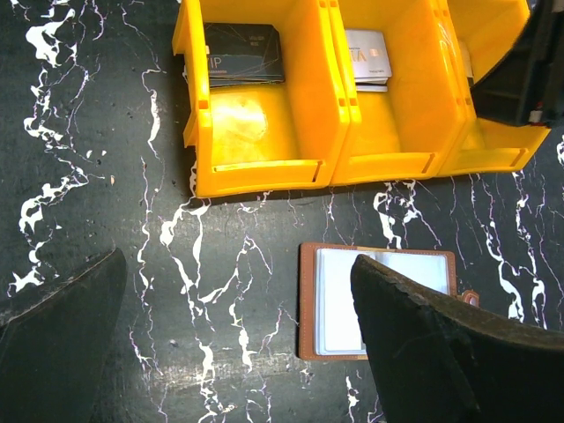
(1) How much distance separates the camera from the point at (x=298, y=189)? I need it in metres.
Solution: 0.339 metres
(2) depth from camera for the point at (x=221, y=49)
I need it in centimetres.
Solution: 35.0 centimetres
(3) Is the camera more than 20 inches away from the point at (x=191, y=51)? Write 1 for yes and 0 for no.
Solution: 0
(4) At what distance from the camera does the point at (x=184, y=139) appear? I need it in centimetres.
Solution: 32.9 centimetres
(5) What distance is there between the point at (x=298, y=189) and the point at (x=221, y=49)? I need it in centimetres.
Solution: 14.8 centimetres
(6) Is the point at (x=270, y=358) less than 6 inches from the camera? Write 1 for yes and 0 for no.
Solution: 0
